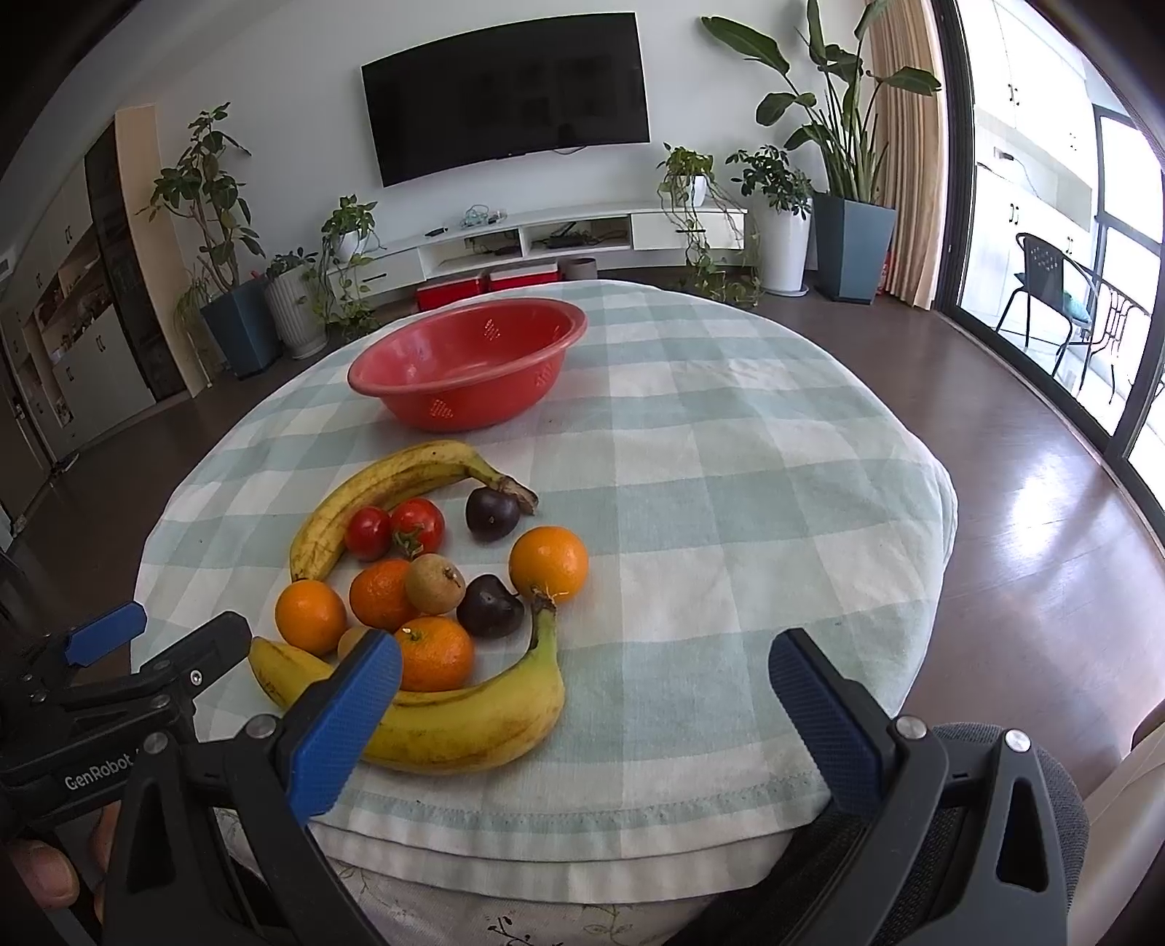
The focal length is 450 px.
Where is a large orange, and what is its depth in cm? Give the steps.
Position in the image: (547, 559)
Edges: (510, 556), (587, 570)
Size in pixels = √((587 - 510)² + (570 - 556)²) = 78 px
Real size ≈ 3.5 cm
Depth = focal length · real size / size in pixels = 450 · 3.5 / 78 = 20.2 cm
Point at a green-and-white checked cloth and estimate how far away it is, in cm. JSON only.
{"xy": [742, 494], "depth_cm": 24.7}
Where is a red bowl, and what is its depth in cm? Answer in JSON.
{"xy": [511, 343], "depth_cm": 40.0}
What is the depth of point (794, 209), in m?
1.50
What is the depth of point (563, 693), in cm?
15.7
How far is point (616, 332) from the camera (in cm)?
44.0
